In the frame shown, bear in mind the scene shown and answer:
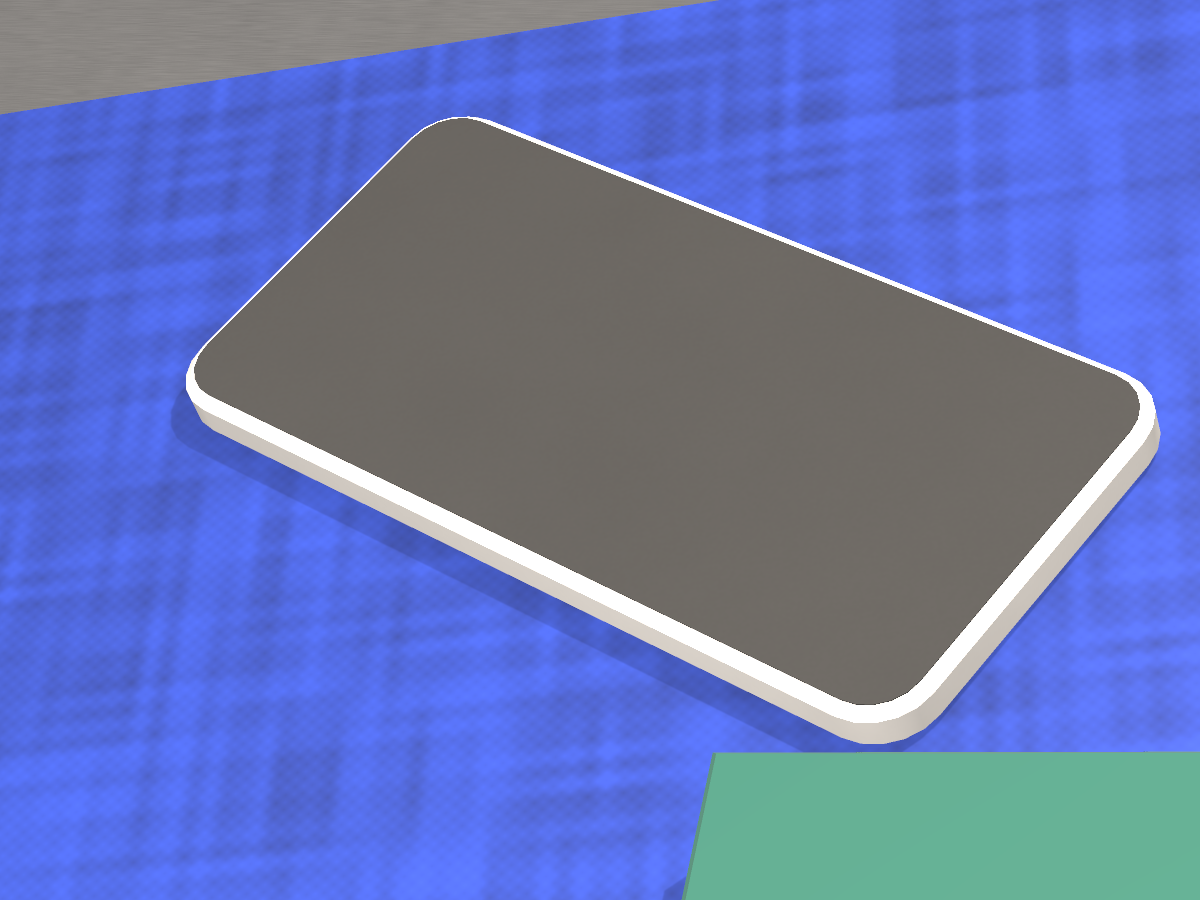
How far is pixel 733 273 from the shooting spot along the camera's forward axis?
0.616 m

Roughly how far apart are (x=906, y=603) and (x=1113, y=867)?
6.8cm

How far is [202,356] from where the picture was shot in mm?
634

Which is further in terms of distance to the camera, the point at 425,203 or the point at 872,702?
the point at 425,203

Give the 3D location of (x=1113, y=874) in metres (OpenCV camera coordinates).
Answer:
(0.067, 0.055, 0.504)

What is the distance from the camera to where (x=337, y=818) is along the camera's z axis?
0.572 meters

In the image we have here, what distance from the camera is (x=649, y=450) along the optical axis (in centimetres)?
59.4

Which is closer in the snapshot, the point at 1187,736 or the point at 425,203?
the point at 1187,736

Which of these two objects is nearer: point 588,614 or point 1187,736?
point 1187,736

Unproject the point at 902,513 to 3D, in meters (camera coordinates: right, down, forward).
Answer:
(0.045, 0.009, 0.572)

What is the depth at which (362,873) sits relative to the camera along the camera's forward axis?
22.20 inches

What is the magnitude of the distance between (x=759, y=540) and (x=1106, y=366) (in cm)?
5.9

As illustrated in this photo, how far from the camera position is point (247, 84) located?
69.2cm

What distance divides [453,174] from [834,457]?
100 millimetres

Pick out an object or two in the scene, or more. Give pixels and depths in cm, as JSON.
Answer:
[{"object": "phone", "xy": [681, 422], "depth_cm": 59.7}]

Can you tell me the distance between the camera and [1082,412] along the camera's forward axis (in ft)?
1.892

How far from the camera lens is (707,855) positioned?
524mm

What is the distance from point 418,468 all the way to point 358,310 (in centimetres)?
3.9
